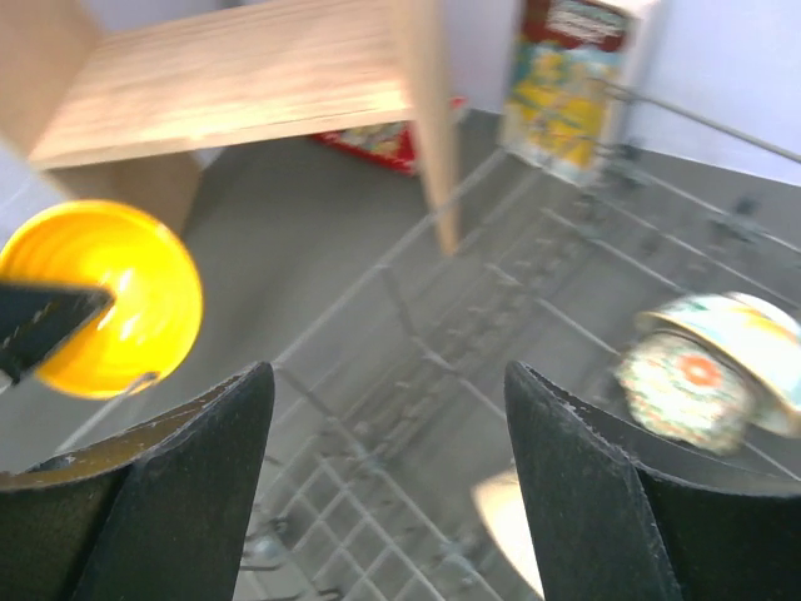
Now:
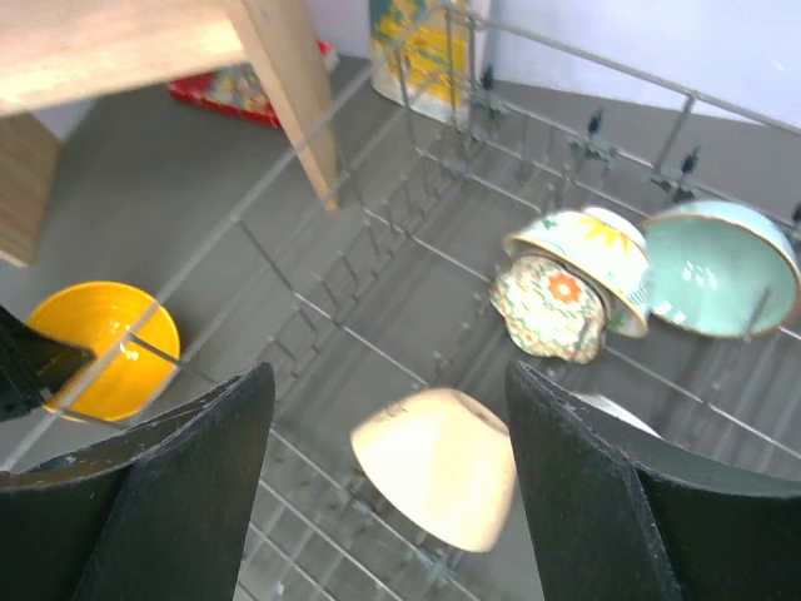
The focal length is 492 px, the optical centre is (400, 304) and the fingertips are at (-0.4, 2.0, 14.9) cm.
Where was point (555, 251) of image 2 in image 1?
[700, 333]
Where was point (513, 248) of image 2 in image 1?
[647, 323]
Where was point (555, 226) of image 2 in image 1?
[704, 309]
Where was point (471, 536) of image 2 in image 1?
out of view
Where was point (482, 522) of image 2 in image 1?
out of view
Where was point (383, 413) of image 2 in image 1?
[507, 476]
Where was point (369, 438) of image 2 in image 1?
[500, 503]
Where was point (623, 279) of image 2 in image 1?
[781, 374]
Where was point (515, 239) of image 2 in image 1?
[651, 316]
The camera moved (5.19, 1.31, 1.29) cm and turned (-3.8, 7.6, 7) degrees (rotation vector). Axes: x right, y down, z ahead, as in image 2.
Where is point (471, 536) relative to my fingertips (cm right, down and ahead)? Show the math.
Same point in image 1: out of view, so can't triangulate
Depth ≈ 28.1 cm
Right of the camera = (x - centre x) × depth / focal length = (471 - 400) × 28.1 / 492 = 4.1 cm
Down from the camera = (y - centre y) × depth / focal length = (536 - 304) × 28.1 / 492 = 13.3 cm
From the fingertips = (right, down, depth) - fingertips = (4.1, 13.3, 28.1) - (-0.4, 2.0, 14.9) = (4.5, 11.3, 13.2) cm
Between the fingers? no
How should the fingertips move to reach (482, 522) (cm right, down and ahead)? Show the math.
Same point in image 1: out of view, so can't triangulate
Depth ≈ 28.3 cm
Right of the camera = (x - centre x) × depth / focal length = (482 - 400) × 28.3 / 492 = 4.7 cm
Down from the camera = (y - centre y) × depth / focal length = (522 - 304) × 28.3 / 492 = 12.5 cm
From the fingertips = (right, down, depth) - fingertips = (4.7, 12.5, 28.3) - (-0.4, 2.0, 14.9) = (5.1, 10.5, 13.4) cm
Between the fingers? no
